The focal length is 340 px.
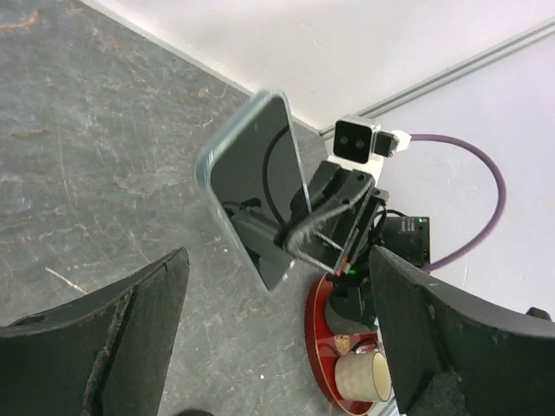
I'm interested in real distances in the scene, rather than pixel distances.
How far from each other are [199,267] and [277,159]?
32.4 cm

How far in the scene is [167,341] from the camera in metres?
0.12

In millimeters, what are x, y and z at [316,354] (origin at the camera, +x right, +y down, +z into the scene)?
(63, 268, 626)

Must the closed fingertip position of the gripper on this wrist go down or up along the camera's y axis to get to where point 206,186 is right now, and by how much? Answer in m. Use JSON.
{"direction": "up", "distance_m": 0.029}

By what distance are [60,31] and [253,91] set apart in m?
0.41

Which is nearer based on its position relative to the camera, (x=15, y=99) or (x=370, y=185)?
(x=370, y=185)

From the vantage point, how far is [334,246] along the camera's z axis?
11.81 inches

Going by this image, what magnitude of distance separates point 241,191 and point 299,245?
90mm

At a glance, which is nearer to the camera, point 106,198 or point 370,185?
point 370,185

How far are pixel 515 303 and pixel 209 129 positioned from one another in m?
0.77

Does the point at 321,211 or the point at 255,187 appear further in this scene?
the point at 321,211

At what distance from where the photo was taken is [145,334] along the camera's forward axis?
10.1 centimetres

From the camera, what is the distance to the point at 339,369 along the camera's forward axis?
67.4cm

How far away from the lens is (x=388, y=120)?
97.5cm

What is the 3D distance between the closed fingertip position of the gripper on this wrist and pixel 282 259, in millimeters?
113

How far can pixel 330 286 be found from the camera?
77.5 centimetres

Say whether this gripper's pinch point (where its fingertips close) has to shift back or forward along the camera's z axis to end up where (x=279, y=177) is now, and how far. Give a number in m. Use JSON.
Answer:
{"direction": "forward", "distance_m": 0.070}

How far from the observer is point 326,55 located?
2.403 ft

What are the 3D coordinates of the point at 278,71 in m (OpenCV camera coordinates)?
(-0.008, -0.304, 0.749)

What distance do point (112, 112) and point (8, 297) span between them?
0.840 feet

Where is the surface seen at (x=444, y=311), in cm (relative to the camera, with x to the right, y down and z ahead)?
(3.8, 2.4, 7.9)

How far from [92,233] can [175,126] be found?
229 millimetres

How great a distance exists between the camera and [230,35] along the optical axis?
2.031ft

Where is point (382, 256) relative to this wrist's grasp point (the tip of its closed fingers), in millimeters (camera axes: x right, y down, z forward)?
(39, -1, -22)

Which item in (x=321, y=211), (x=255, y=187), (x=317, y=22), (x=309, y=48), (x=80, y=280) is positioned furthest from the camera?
(x=309, y=48)

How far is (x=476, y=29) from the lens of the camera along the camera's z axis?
75.2 centimetres

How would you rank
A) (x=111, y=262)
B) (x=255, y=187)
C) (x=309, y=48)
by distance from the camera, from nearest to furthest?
(x=255, y=187)
(x=111, y=262)
(x=309, y=48)
